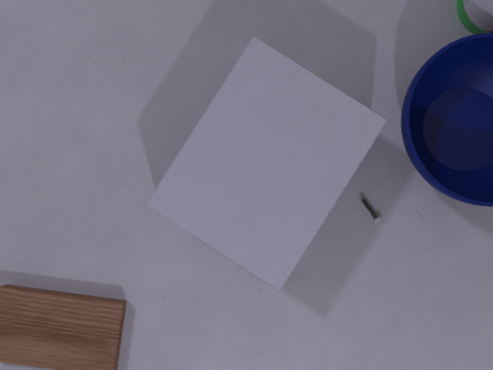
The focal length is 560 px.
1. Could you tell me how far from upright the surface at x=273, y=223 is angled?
90 degrees
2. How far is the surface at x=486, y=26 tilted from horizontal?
90 degrees
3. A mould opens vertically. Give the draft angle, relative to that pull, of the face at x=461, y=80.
50 degrees
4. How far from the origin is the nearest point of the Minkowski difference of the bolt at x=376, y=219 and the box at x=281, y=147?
2.3 cm
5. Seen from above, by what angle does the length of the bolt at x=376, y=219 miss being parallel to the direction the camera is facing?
35 degrees
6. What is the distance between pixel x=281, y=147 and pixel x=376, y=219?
11.5 cm
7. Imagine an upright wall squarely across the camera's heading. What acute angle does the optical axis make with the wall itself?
2 degrees
